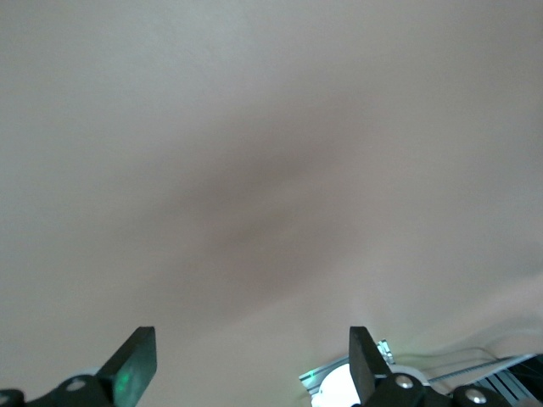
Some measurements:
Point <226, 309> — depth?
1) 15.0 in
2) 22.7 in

2

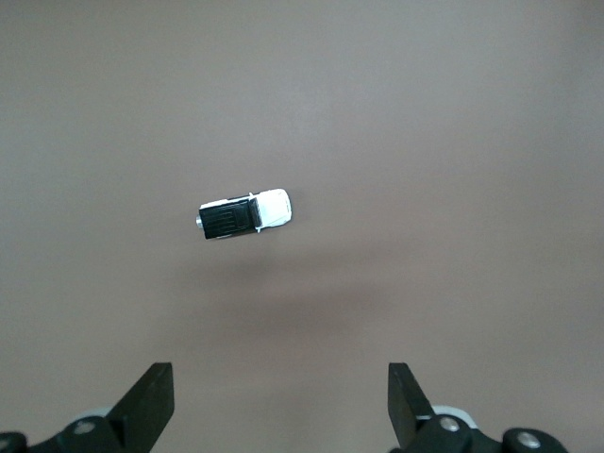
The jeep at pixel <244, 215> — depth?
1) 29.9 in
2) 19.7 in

2

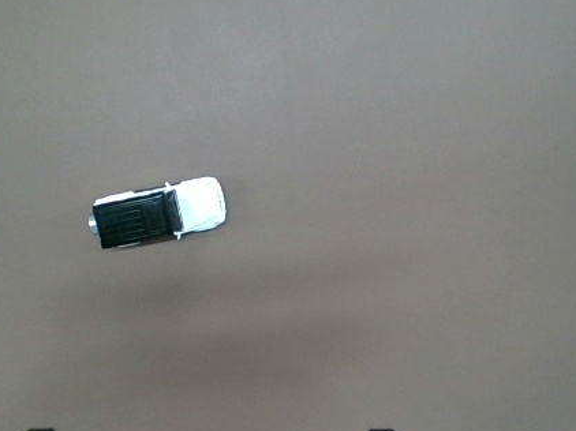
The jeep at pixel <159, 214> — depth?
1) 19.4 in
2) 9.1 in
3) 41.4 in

1

